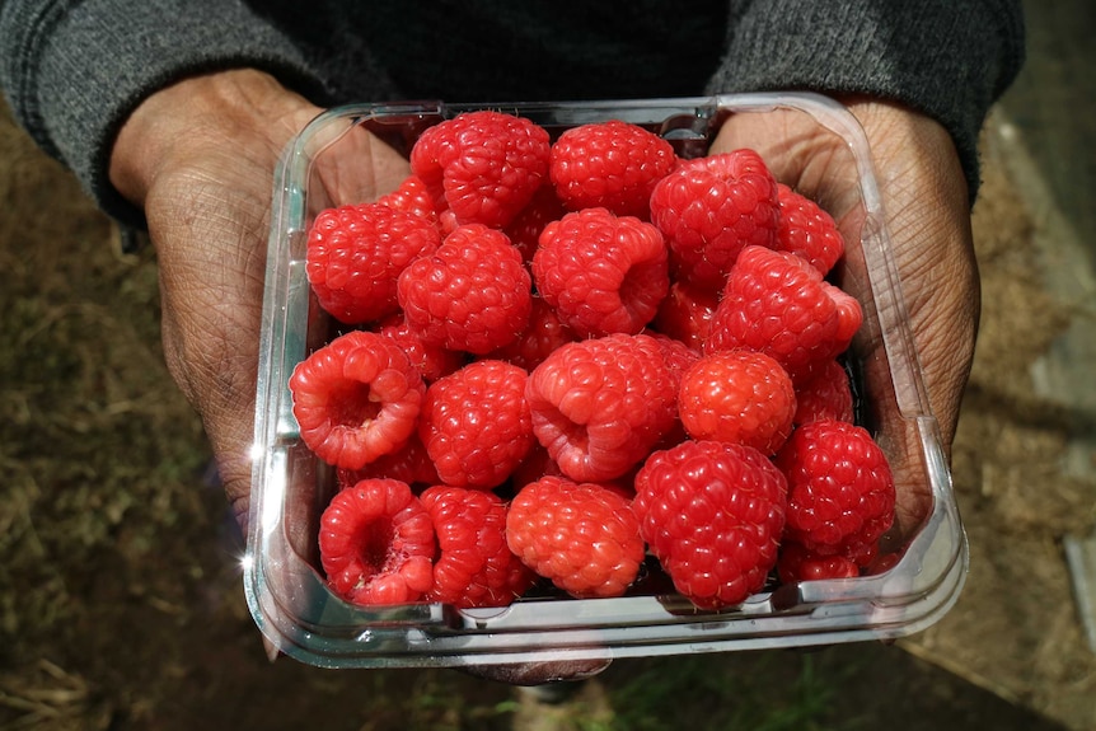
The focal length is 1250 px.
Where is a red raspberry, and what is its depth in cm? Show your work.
Pixel: (712, 519)
Edges: (687, 441), (739, 601)
Apparent size = sqrt((739 - 687)^2 + (601 - 441)^2) = 168 px
Physical size ≈ 2.7 cm
Depth = focal length * physical size / apparent size = 1250 * 2.7 / 168 = 20.1 cm
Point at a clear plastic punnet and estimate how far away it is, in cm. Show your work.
Pixel: (646, 608)
Edges: (254, 435), (926, 404)
Apparent size = sqrt((926 - 254)^2 + (435 - 404)^2) = 673 px
Physical size ≈ 11.9 cm
Depth = focal length * physical size / apparent size = 1250 * 11.9 / 673 = 22.1 cm
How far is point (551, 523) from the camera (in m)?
0.205
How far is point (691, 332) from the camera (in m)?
0.238
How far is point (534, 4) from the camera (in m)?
0.289
